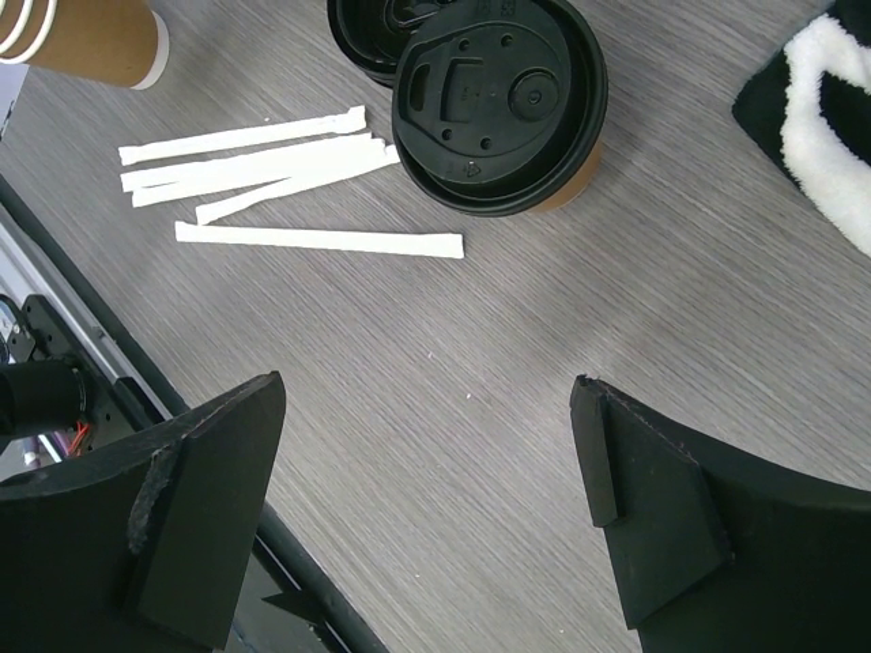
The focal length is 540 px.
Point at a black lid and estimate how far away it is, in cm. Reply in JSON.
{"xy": [500, 98], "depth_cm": 19.9}
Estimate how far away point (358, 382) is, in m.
0.35
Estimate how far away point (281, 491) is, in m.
0.39
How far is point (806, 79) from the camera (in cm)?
22.7
